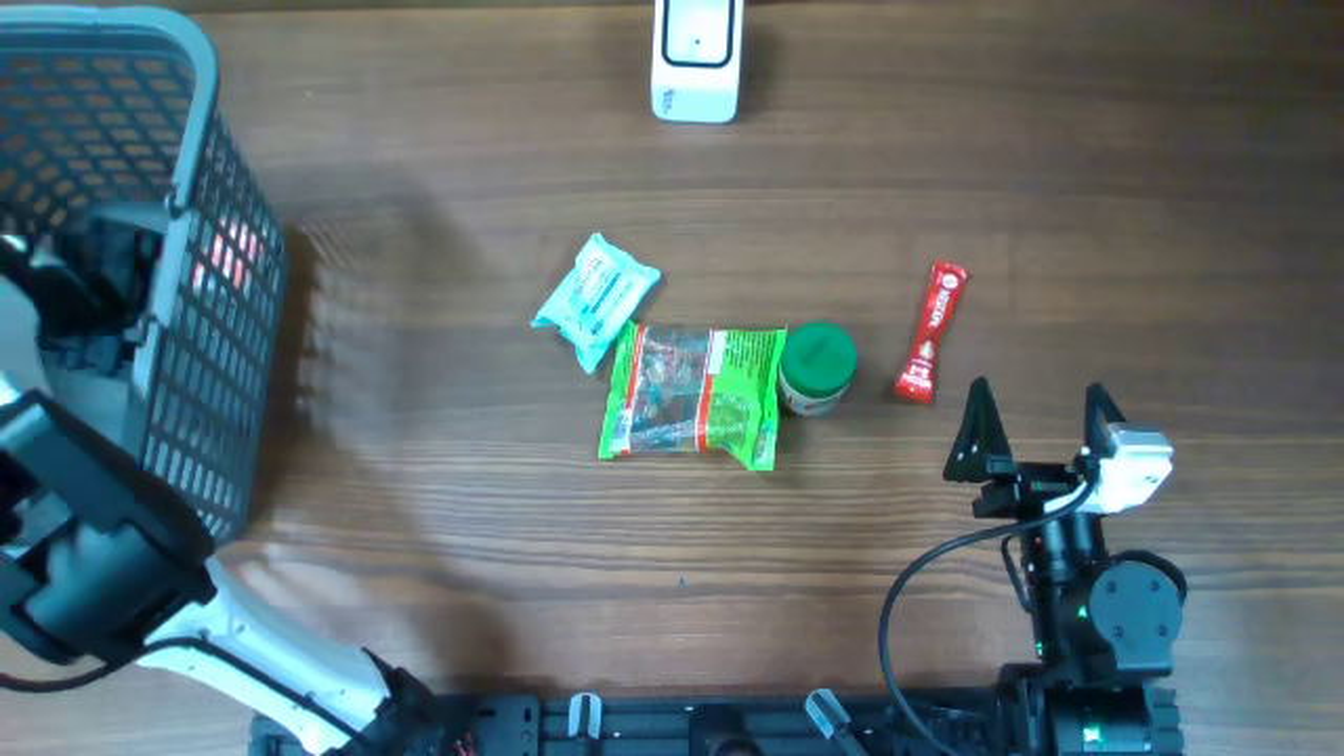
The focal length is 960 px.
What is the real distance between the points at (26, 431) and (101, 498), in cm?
4.7
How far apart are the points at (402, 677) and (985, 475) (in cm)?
45.2
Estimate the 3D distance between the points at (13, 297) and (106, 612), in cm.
23.4
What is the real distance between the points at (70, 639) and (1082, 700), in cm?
60.8
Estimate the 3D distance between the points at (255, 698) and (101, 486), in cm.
18.8
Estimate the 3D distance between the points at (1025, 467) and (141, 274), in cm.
70.0
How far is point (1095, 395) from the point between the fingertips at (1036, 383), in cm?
4.9
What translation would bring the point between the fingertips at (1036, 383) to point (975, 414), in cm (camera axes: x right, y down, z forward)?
-5.1, 2.4, -1.1
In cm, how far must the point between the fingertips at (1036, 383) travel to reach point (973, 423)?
6.1
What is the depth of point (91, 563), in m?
0.49
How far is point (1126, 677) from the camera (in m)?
0.58
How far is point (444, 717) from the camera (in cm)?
73.1
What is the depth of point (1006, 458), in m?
0.68
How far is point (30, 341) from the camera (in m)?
0.59
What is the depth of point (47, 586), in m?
0.48
